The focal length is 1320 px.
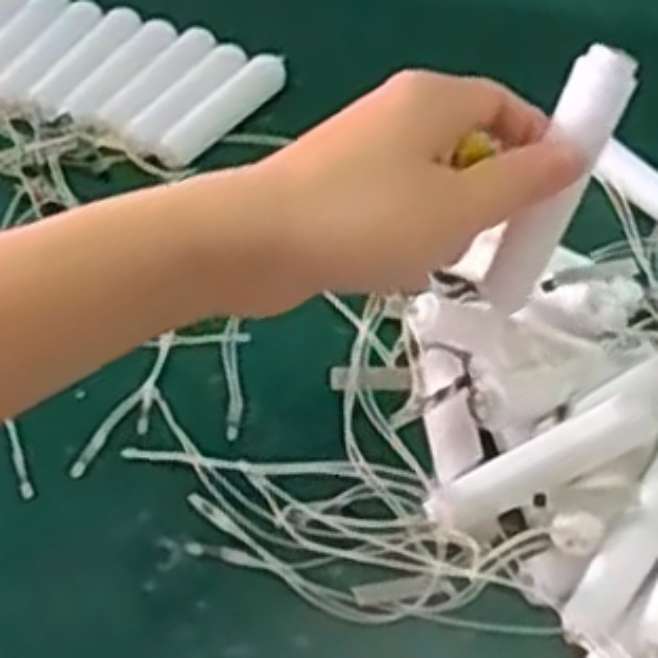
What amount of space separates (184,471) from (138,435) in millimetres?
28

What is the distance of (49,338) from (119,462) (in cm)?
16.4

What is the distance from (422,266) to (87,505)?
0.17m

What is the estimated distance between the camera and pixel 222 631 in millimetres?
447

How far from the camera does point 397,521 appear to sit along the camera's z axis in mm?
452

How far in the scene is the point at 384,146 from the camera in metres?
0.38

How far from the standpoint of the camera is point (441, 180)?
38.6cm

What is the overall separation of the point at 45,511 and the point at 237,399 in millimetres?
84

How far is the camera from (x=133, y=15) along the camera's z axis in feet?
2.28

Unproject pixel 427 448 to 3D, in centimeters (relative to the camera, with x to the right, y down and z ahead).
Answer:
(3.6, 4.4, 48.1)

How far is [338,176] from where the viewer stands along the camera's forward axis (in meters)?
0.37

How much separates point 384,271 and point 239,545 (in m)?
0.14

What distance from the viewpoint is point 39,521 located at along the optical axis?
1.563ft

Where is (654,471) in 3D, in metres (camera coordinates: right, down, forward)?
(0.114, 0.050, 0.454)

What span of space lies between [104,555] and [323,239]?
169 millimetres

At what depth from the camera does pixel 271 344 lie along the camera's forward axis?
0.55 metres

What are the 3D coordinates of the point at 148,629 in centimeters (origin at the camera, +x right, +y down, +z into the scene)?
(-6.0, 10.0, 44.7)

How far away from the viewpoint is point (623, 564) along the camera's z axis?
43.4 centimetres
